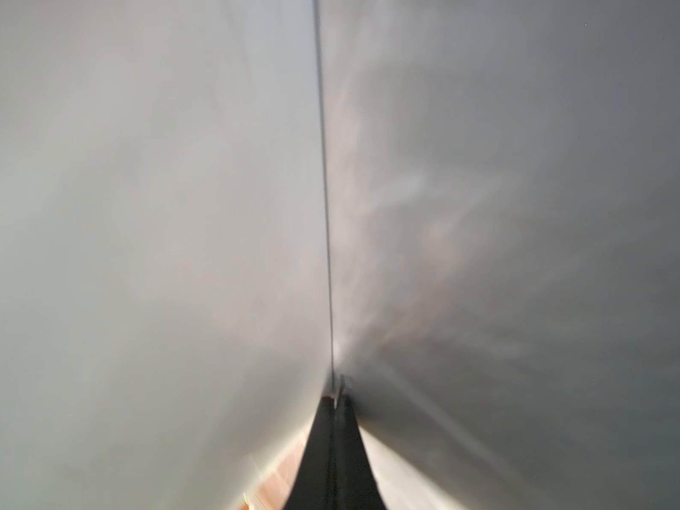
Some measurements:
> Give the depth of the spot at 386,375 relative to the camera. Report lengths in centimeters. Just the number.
8
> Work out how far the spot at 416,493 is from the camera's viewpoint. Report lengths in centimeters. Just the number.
9
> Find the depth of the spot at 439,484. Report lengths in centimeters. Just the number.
8
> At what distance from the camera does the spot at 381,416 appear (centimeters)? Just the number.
9
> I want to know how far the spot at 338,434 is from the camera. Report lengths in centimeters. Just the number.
8
